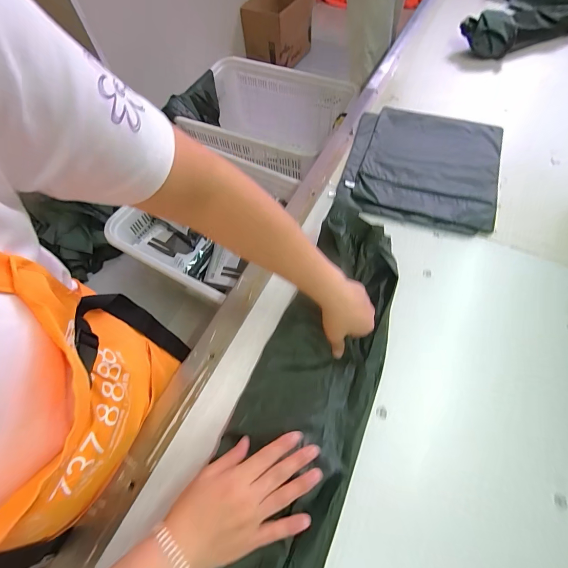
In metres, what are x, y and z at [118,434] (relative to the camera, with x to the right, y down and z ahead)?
(-0.186, 0.168, 0.347)

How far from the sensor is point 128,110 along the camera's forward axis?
20.6cm

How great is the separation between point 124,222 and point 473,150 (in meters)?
1.15

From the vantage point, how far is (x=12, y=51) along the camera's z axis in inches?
5.62

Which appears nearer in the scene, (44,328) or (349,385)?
(44,328)

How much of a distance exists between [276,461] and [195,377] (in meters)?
0.19

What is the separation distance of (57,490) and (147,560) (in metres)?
0.11

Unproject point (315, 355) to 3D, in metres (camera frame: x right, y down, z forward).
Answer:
(0.046, 0.103, 0.446)

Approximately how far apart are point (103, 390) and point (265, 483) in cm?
19.7

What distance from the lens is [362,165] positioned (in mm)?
646

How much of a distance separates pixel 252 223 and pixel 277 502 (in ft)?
0.91

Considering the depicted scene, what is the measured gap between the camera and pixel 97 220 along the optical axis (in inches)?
55.98

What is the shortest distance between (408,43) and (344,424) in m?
1.07

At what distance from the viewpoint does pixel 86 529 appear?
15.86 inches

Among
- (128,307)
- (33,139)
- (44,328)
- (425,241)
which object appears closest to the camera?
(33,139)

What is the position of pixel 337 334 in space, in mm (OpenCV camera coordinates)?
(71, 66, 404)

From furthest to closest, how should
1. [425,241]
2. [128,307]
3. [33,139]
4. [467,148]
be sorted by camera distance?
[467,148], [425,241], [128,307], [33,139]

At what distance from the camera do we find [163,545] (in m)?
0.27

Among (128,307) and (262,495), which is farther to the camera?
(128,307)

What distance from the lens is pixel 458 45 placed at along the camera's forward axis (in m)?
0.88

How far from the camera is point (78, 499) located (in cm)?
33.2

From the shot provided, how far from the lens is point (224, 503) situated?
291 millimetres
